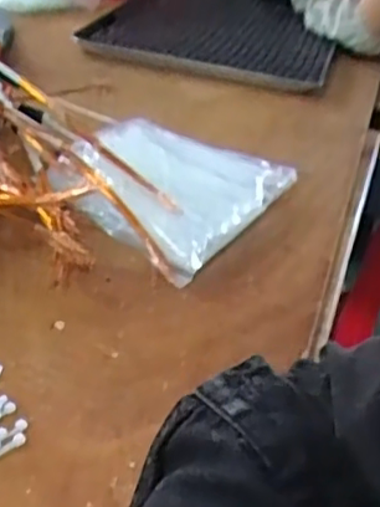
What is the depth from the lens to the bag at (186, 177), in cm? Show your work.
Edges: (103, 127), (224, 248)
True size across the view: about 17.1 cm
Size in the image = sqrt((224 - 103)^2 + (248 - 127)^2) = 171 px
Focal length: about 720 px
Distance from the camera = focal length * true size / size in the image = 720 * 17.1 / 171 = 72.0 cm
